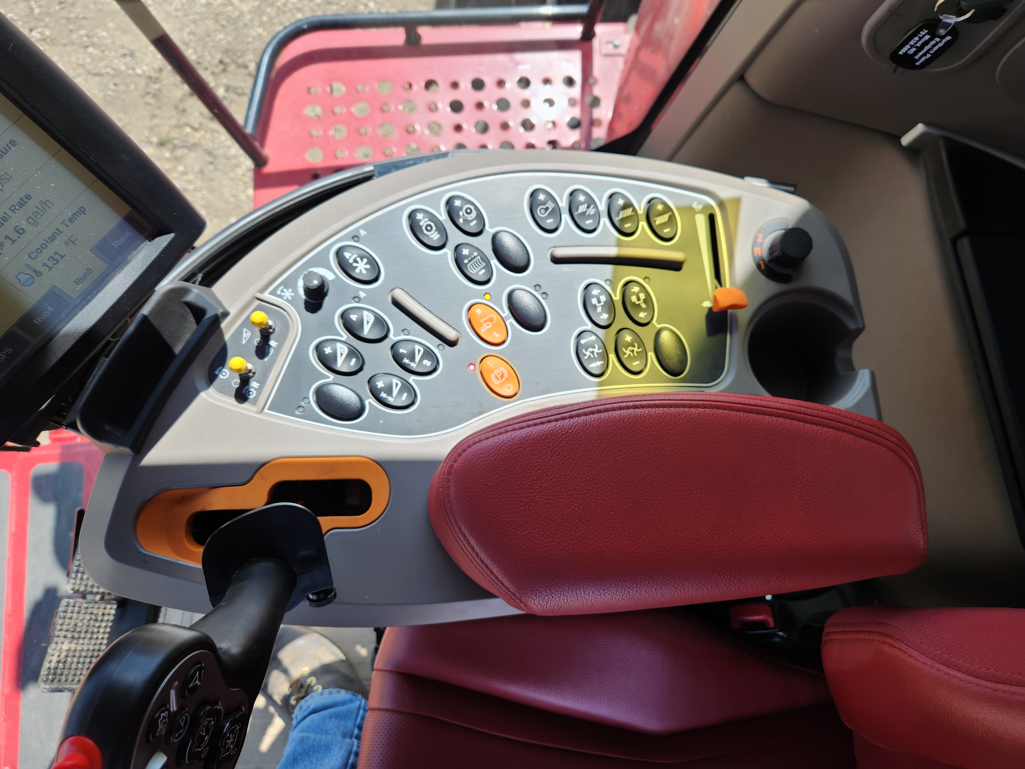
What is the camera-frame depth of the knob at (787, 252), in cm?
54.0
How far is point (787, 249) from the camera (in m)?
0.531
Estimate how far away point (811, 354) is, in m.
0.530
